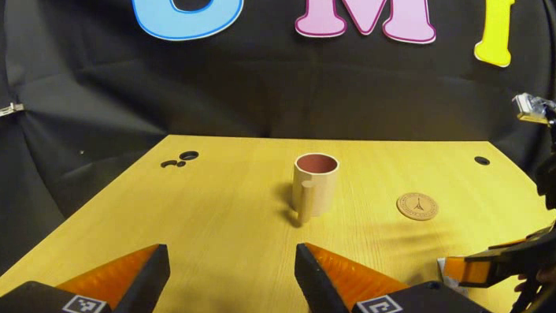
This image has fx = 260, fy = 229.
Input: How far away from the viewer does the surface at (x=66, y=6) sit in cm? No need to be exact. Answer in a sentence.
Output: From the viewpoint of this photo, the surface at (x=66, y=6) is 41 cm away.
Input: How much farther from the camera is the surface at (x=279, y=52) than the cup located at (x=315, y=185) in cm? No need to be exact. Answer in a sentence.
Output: The surface at (x=279, y=52) is farther from the camera than the cup located at (x=315, y=185) by 17 cm.
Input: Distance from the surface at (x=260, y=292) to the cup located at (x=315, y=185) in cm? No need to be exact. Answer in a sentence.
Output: Going straight from the cup located at (x=315, y=185) to the surface at (x=260, y=292) covers 19 cm.
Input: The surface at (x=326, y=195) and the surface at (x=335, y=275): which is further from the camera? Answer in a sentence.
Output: Of the surface at (x=326, y=195) and the surface at (x=335, y=275), the one with the larger depth is the surface at (x=326, y=195).
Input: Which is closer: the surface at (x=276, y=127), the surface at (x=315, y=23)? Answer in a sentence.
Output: In the comparison between the surface at (x=276, y=127) and the surface at (x=315, y=23), the closer to the camera is the surface at (x=315, y=23).
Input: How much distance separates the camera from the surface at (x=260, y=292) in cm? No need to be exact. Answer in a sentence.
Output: The surface at (x=260, y=292) appears at a camera distance of 29 cm.
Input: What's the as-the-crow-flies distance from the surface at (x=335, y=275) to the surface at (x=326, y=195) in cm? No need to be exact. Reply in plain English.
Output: Straight-line distance, the surface at (x=335, y=275) to the surface at (x=326, y=195): 31 cm.
